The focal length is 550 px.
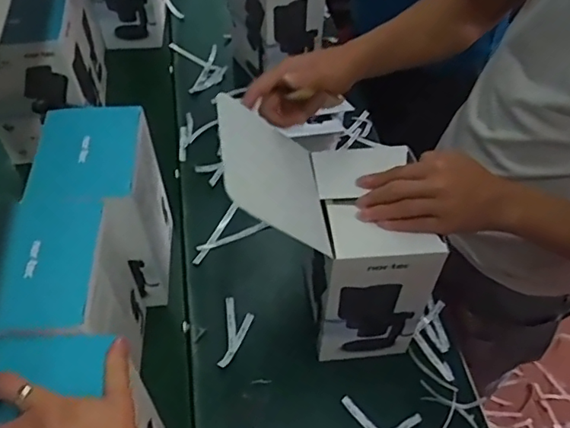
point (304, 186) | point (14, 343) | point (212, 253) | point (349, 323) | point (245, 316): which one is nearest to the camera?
point (14, 343)

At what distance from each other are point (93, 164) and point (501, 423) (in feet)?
4.07

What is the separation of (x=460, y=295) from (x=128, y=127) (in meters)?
0.50

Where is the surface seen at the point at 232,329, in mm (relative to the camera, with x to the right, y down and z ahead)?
(-70, 154, 730)

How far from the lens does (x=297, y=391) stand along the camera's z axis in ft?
2.24

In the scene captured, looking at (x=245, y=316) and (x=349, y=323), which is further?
(x=245, y=316)

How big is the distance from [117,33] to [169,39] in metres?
0.10

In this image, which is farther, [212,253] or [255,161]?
[212,253]

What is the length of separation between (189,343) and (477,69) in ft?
2.47

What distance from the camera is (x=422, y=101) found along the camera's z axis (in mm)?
1248

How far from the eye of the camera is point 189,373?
704 mm

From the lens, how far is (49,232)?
0.55 meters

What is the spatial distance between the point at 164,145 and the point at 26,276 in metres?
0.61

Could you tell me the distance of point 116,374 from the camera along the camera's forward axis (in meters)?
0.46

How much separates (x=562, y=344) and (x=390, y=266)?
1188mm

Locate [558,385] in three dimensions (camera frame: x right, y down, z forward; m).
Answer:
(0.721, 0.452, 1.440)

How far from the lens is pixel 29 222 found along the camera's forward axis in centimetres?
55.3

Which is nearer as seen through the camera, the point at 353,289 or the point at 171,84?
the point at 353,289

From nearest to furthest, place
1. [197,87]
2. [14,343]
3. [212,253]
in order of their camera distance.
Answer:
[14,343] → [212,253] → [197,87]

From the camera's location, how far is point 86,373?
0.46 metres

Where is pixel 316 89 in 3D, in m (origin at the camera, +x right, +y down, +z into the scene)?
(0.033, -0.132, 0.579)

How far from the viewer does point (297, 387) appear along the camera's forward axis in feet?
2.25

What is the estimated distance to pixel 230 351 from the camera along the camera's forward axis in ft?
2.32
